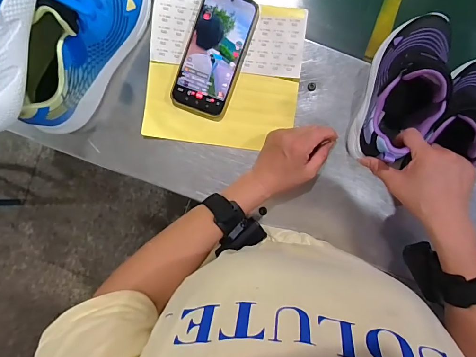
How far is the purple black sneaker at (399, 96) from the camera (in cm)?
40.5
